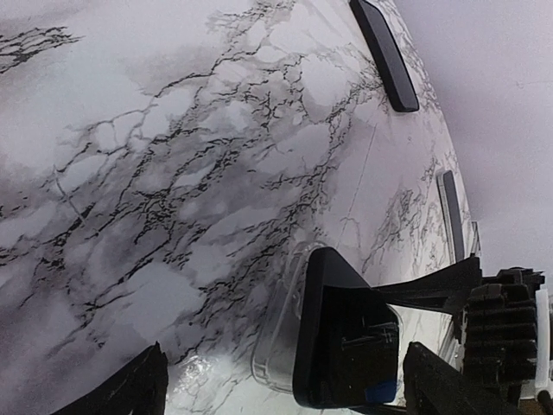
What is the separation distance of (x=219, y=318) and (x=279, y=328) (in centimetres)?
3.6

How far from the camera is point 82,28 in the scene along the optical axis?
8.9 centimetres

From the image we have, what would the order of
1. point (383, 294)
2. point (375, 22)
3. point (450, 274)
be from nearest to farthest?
point (450, 274) → point (383, 294) → point (375, 22)

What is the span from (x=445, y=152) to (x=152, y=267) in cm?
47.6

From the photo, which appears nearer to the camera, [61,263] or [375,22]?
[61,263]

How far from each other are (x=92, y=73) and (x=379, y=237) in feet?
0.717

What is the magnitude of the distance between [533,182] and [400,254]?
493 millimetres

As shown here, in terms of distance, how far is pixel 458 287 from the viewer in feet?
0.480

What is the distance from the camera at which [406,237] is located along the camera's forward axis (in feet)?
0.862

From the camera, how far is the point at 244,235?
13.7cm

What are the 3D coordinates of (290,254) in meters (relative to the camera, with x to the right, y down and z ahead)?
(0.005, 0.022, 0.156)

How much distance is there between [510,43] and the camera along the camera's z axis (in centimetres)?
38.6

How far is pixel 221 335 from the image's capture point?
4.75 inches

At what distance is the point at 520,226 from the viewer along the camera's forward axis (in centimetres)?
51.4

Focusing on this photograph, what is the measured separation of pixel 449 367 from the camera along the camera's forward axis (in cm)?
6.9

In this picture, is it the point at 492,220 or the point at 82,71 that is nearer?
the point at 82,71

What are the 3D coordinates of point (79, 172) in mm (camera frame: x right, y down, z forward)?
(-74, -15, 89)

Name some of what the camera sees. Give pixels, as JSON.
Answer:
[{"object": "clear phone case", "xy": [275, 346]}]
